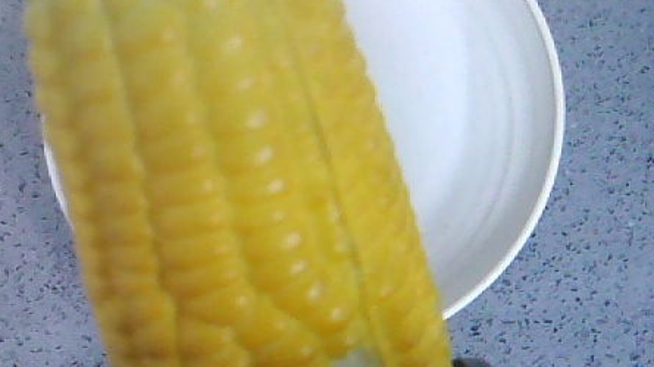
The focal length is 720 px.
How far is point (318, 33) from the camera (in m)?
0.09
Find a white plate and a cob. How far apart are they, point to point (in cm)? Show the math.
White plate: pixel (446, 18), depth ≈ 29.7 cm
Cob: pixel (262, 294), depth ≈ 8.4 cm
Difference in the image plane ≈ 11.3 cm
Depth difference = 29.7 − 8.4 = 21.3 cm
Straight-line distance = √(difference in the image plane² + depth difference²) = √(11.3² + 21.3²) = 24.1 cm
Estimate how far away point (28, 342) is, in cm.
28.3
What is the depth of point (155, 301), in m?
0.09
